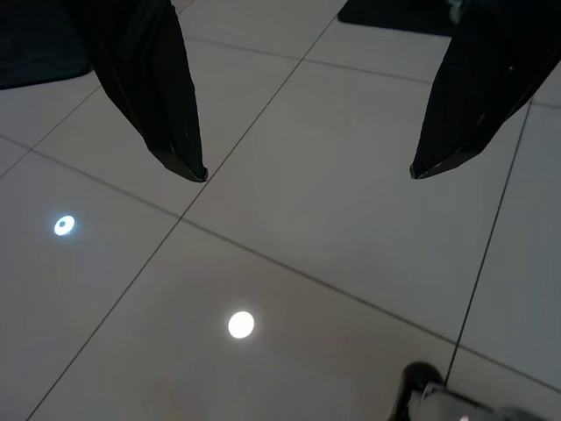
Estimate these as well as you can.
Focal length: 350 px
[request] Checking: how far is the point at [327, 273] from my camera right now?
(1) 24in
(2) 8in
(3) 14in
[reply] 1
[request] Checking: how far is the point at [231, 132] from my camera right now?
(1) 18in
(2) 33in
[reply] 2
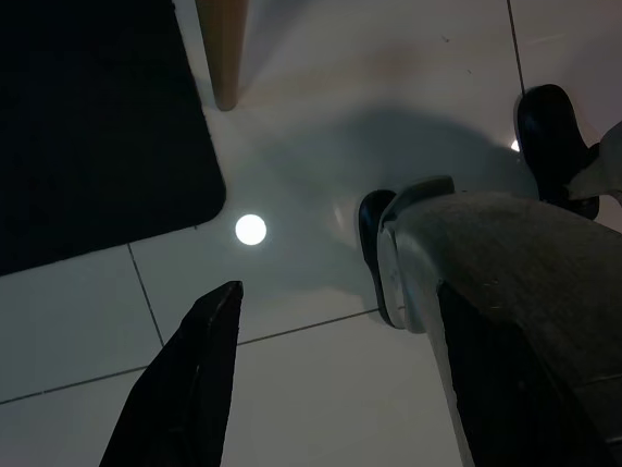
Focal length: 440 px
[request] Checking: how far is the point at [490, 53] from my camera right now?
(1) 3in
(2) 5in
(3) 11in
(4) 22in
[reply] 4
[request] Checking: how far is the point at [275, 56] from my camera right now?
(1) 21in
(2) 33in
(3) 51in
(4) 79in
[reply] 1
